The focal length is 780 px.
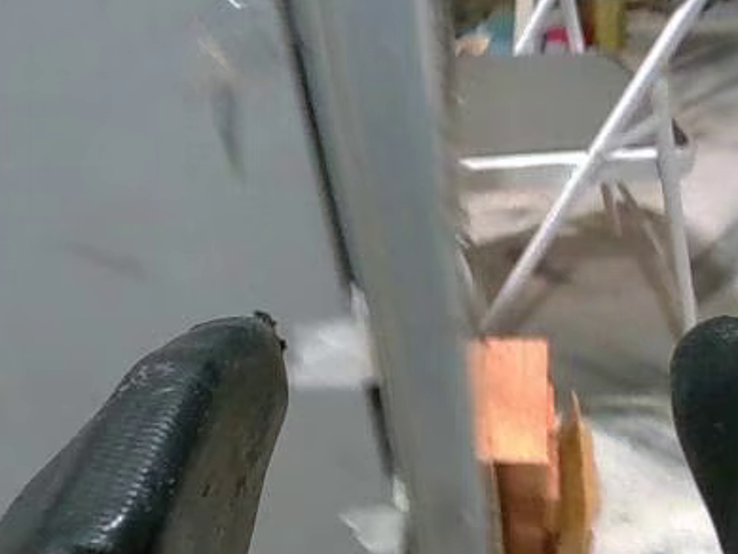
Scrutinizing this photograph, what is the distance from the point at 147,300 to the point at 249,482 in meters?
0.212

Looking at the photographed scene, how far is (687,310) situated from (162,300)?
3.019ft

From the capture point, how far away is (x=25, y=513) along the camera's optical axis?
63mm

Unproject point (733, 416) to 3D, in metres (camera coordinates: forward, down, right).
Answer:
(0.083, 0.015, 0.040)

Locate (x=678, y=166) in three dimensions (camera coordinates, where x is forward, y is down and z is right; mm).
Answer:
(924, -135, 376)

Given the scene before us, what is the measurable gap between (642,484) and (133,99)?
3.025 ft

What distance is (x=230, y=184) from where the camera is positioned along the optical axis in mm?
257

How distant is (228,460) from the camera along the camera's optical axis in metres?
0.080

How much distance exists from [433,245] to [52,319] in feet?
0.478

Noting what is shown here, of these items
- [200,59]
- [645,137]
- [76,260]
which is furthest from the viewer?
[645,137]

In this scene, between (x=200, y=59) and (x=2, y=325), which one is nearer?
(x=200, y=59)

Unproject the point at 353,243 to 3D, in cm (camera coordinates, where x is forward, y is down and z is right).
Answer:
(27.0, -1.1, -0.5)

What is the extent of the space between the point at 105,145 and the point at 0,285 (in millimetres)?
78

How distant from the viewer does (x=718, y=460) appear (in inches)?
3.42

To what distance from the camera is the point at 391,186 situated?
0.254 metres

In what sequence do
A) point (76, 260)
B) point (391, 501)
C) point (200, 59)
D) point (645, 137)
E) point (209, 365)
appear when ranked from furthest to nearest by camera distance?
1. point (645, 137)
2. point (391, 501)
3. point (76, 260)
4. point (200, 59)
5. point (209, 365)

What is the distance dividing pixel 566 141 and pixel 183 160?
30.13 inches

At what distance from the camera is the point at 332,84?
0.766 ft

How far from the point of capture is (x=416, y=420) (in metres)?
0.323

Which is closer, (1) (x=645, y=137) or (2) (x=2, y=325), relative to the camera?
(2) (x=2, y=325)

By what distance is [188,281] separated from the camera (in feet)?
0.926

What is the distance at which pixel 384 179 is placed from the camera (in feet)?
0.830

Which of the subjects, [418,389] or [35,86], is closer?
[35,86]
